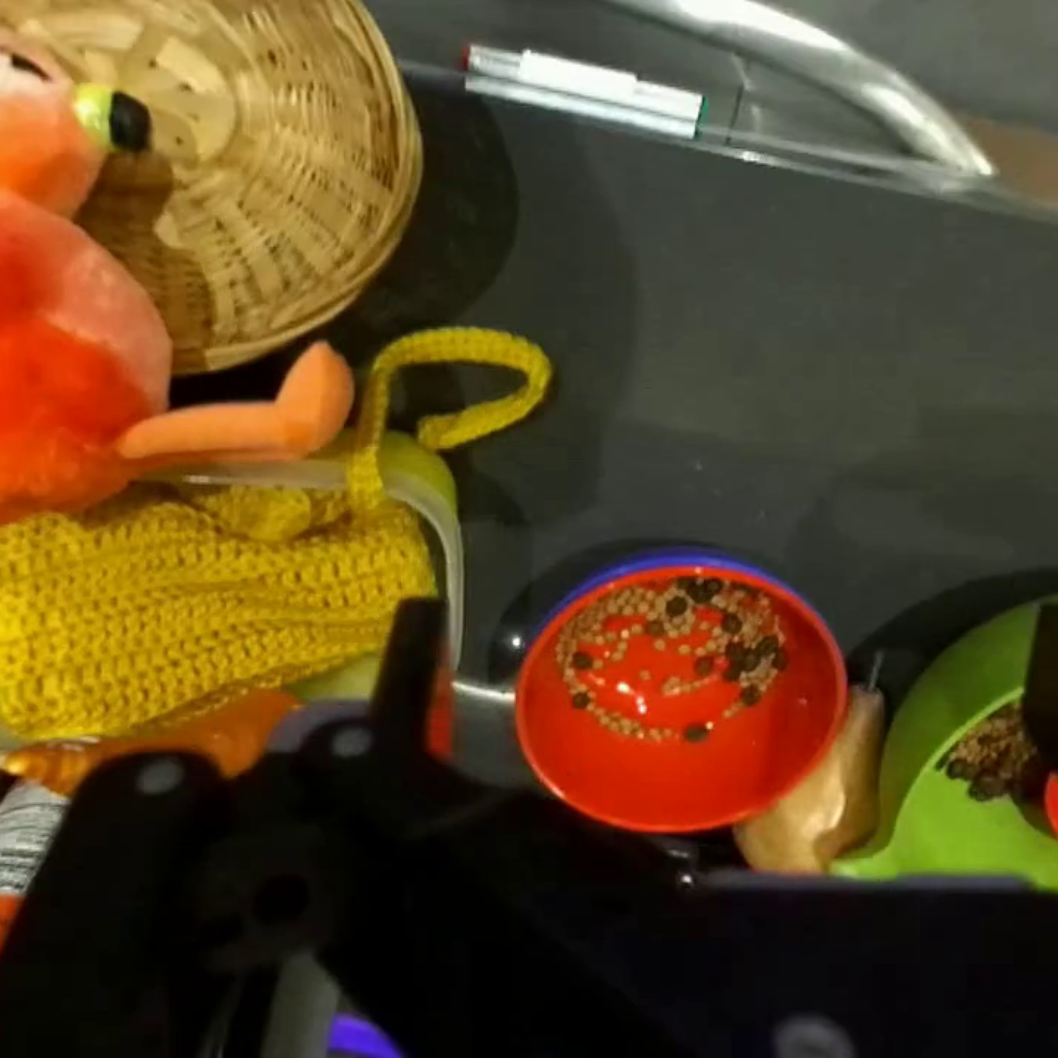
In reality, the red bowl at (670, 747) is fourteen centimetres wide.
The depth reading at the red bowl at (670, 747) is fifty-one centimetres.
